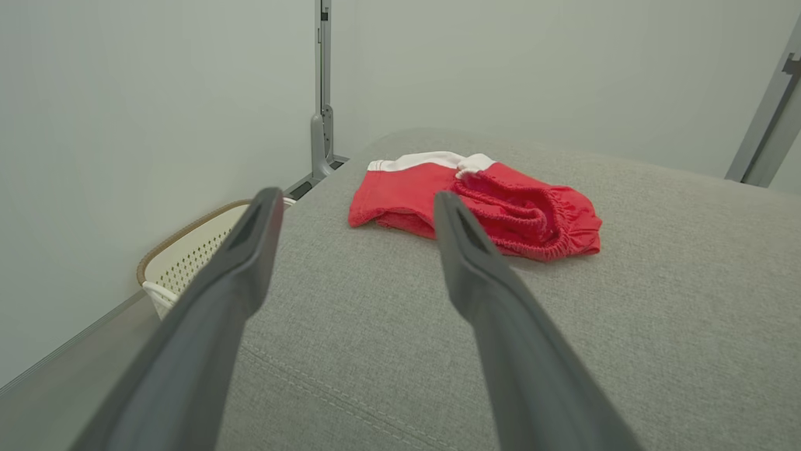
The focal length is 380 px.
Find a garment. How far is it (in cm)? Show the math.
Pixel: (495, 205)
Endpoints: (363, 180), (601, 224)
Size in the image = sqrt((601 - 363)**2 + (224 - 180)**2) = 242 px
Real size ~ 24.0 cm
Distance from the camera = focal length * real size / size in the image = 380 * 24.0 / 242 = 37.7 cm
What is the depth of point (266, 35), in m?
0.78
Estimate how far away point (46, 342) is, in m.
0.54
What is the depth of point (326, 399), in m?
0.25
